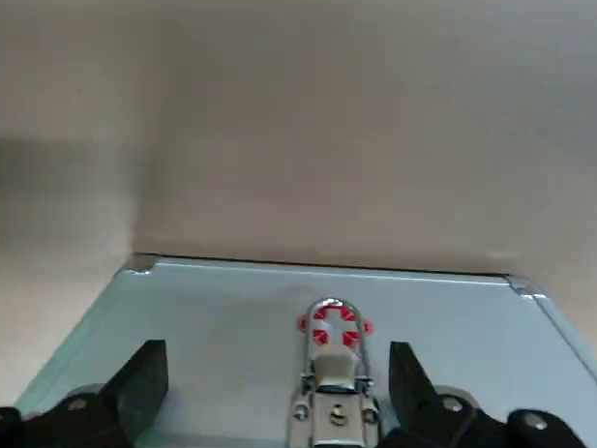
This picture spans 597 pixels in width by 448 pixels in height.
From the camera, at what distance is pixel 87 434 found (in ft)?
0.261

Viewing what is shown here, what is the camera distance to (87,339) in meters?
0.168

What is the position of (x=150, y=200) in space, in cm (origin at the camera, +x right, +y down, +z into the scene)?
(-8.4, -1.3, 21.3)

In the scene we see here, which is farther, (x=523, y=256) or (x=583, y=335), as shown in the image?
(x=583, y=335)

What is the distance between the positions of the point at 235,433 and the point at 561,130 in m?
0.199

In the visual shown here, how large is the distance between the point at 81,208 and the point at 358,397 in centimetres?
18.4

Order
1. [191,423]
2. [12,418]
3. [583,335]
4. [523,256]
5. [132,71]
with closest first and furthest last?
[12,418] < [191,423] < [132,71] < [523,256] < [583,335]

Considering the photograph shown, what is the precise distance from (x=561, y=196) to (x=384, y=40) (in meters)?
0.127

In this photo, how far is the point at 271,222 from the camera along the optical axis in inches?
8.48

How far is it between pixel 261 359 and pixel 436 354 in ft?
0.254

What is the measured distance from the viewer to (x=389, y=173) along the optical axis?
0.647 ft

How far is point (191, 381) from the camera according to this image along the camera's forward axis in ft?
0.493

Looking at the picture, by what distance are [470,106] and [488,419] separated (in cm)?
13.8

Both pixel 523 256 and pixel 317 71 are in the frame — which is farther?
pixel 523 256

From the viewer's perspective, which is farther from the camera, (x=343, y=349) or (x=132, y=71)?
(x=132, y=71)

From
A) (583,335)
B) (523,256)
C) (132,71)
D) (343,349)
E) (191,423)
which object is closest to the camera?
(191,423)

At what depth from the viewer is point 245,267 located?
21.7 centimetres

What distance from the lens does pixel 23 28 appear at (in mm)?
172

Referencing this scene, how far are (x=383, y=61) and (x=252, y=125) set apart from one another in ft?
0.227

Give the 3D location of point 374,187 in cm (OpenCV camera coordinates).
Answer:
(4.1, -2.0, 20.1)

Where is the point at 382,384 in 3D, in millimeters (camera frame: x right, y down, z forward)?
(34, 65, 150)

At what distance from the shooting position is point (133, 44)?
0.173 m

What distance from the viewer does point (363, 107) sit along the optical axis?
0.181 m
